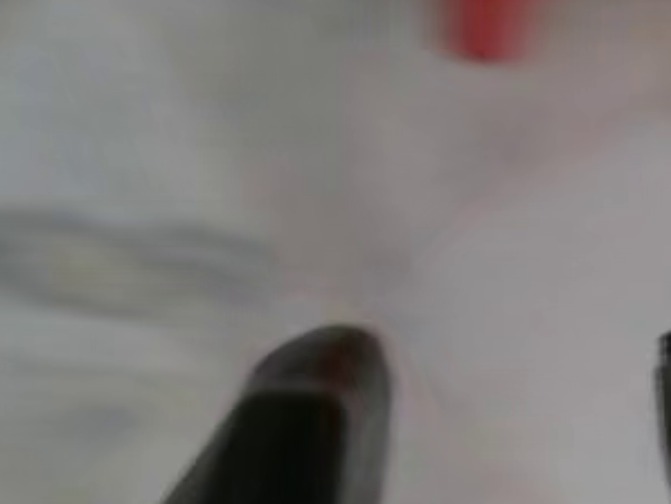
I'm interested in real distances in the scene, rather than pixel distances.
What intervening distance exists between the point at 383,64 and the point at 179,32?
0.177 m

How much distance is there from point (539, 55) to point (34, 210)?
437 millimetres

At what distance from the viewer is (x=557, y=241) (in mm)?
706

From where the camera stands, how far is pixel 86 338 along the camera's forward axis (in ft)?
2.527

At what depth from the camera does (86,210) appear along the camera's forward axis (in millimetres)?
792

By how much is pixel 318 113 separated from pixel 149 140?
0.468ft

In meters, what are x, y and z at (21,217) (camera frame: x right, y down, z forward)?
(-0.257, -0.028, 0.804)

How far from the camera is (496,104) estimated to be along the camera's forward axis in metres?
0.738

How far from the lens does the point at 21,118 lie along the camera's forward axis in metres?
0.821

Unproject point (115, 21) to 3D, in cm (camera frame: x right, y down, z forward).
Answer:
(-18.3, -19.5, 81.8)

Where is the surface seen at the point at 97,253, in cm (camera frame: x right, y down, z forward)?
(-19.2, 0.2, 78.2)

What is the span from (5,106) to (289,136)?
0.248m

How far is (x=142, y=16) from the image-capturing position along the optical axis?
0.813 m

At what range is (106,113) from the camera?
2.636ft

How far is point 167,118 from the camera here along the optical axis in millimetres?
791

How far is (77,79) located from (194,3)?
0.387ft

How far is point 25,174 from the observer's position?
0.811 m

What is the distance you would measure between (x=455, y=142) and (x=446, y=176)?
2.9 cm
